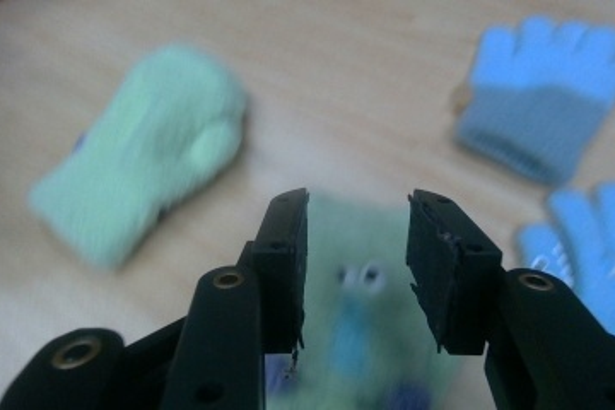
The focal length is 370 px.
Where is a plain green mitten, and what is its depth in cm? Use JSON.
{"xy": [163, 139], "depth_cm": 17.0}
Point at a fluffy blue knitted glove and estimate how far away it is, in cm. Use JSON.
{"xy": [550, 79], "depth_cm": 20.1}
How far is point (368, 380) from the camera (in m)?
0.142
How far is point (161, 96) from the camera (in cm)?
18.0
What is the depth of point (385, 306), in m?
0.156
